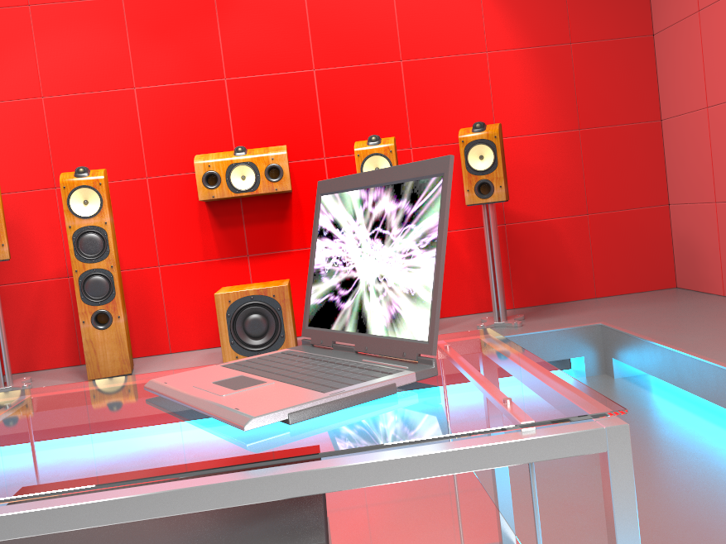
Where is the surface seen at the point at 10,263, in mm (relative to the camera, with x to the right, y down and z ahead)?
(-1950, -48, 4077)

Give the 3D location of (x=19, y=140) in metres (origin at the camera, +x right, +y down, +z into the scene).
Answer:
(-1.89, -0.72, 4.03)

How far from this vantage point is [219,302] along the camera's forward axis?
3571 millimetres

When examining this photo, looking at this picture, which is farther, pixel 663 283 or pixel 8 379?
pixel 663 283

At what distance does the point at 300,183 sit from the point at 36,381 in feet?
5.72

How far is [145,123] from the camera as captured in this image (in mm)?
4080

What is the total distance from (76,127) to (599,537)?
3.40m

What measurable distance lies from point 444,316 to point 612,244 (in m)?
1.09

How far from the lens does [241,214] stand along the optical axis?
415 centimetres

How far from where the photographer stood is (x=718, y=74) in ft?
12.1

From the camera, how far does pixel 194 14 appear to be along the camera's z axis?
4056 mm

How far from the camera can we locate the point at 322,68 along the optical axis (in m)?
4.13

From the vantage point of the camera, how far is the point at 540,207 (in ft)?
14.1

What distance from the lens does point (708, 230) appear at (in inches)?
156

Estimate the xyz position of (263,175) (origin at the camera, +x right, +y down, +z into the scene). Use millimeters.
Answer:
(-531, -516, 3921)

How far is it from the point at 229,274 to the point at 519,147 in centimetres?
183

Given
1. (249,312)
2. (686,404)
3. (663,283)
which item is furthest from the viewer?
(663,283)

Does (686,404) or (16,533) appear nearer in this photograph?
(16,533)

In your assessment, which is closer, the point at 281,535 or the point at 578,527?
the point at 281,535

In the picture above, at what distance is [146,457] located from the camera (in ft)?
2.49

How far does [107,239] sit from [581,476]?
8.02ft

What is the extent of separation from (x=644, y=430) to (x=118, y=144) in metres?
3.05

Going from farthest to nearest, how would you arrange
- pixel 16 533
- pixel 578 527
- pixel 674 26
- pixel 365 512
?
1. pixel 674 26
2. pixel 578 527
3. pixel 365 512
4. pixel 16 533
